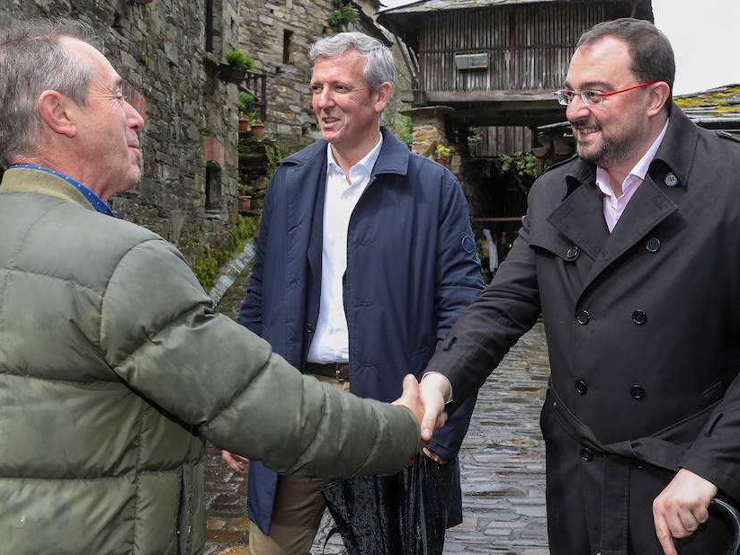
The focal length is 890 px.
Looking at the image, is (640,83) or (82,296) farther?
(640,83)

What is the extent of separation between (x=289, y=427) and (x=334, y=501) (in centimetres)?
94

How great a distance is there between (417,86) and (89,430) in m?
20.6

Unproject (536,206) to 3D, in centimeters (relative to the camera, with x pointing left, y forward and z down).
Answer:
(-46, 247, -20)

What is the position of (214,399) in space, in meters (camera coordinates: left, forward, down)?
(0.28, 1.59, 0.22)

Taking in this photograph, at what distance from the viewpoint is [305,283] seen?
109 inches

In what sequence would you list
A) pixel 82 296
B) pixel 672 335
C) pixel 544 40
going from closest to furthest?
pixel 82 296 < pixel 672 335 < pixel 544 40

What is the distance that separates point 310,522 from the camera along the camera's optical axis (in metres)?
2.75

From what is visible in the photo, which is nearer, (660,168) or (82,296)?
(82,296)

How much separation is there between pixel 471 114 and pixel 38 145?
811 inches

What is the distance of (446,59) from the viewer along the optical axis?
20869mm

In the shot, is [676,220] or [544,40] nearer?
[676,220]

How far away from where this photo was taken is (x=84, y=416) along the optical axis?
1556 millimetres

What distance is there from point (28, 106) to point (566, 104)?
1.36 meters

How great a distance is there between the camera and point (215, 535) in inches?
177

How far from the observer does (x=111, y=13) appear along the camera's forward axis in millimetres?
7426

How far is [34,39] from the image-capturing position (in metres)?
1.80

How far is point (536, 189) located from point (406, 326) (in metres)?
0.58

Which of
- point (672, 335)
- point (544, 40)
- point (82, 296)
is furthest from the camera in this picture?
point (544, 40)

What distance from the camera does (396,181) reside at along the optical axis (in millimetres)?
2849

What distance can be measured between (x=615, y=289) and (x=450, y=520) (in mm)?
1078

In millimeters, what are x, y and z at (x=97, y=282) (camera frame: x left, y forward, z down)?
(473, 1526, 9)

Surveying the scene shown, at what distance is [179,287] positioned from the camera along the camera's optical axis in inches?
61.9
